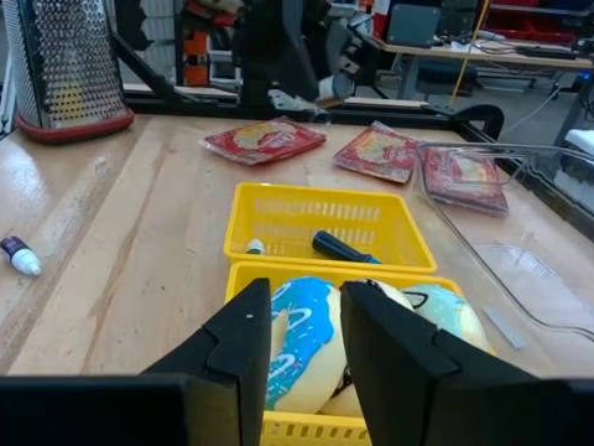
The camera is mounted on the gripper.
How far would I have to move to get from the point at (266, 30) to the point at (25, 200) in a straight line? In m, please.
about 0.303 m
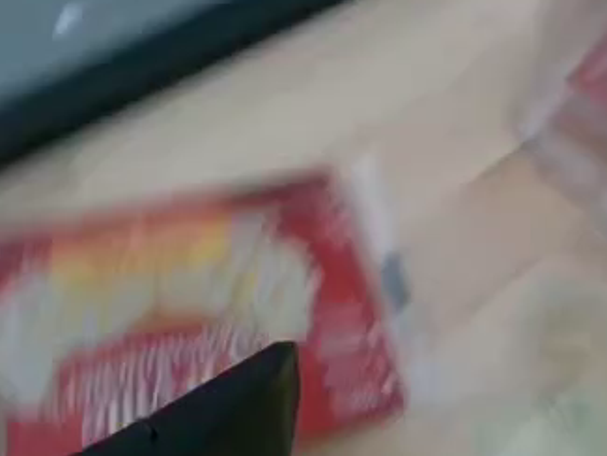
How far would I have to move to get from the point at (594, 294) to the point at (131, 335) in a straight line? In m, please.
about 0.183 m
